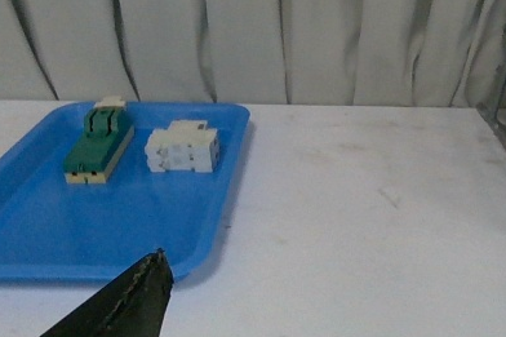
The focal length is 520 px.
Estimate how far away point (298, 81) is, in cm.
72.5
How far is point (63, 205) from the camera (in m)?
0.54
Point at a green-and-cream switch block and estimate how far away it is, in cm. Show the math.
Location: (96, 149)
Endpoints: (81, 135), (122, 155)
Apparent size = √((122 − 81)² + (155 − 135)²) = 46 px
Physical size ≈ 5.3 cm
Distance = focal length × physical size ÷ apparent size = 520 × 5.3 ÷ 46 = 59.9 cm
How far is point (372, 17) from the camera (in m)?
0.66
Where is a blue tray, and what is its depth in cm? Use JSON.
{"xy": [29, 226], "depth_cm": 50.8}
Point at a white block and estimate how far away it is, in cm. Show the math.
Location: (183, 146)
Endpoints: (146, 145), (218, 145)
Apparent size = 218 − 146 = 72 px
Physical size ≈ 8.0 cm
Distance = focal length × physical size ÷ apparent size = 520 × 8.0 ÷ 72 = 57.8 cm
